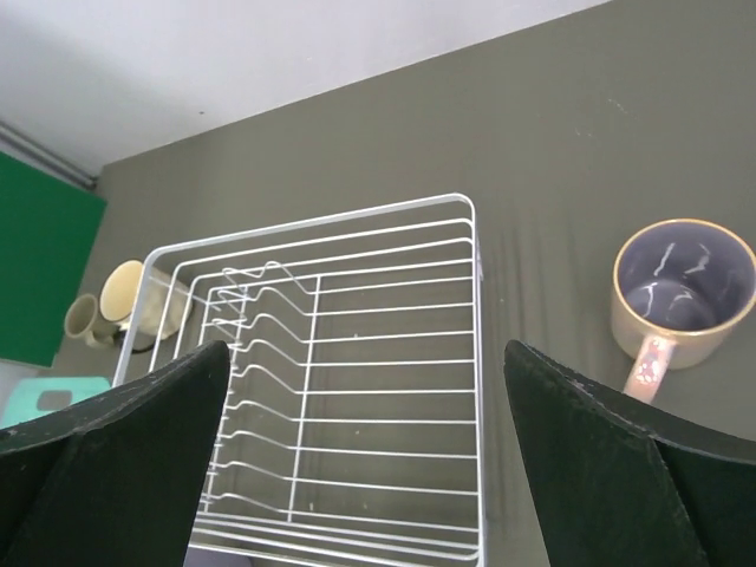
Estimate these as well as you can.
left/right shift for the rack near 347,460 (cm; use signs: + is right): -2.7
forward gap from fingertips along the gripper's pointing direction to the rack near 347,460 (cm): 9.0
